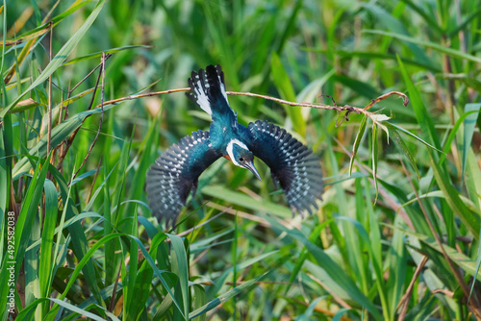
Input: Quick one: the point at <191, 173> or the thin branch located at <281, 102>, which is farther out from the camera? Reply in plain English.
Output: I think the point at <191, 173>.
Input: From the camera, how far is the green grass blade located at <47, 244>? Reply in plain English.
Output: Around 31.9 inches.
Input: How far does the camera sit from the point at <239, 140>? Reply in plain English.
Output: Approximately 32.4 inches.
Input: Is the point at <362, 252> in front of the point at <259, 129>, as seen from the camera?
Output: No
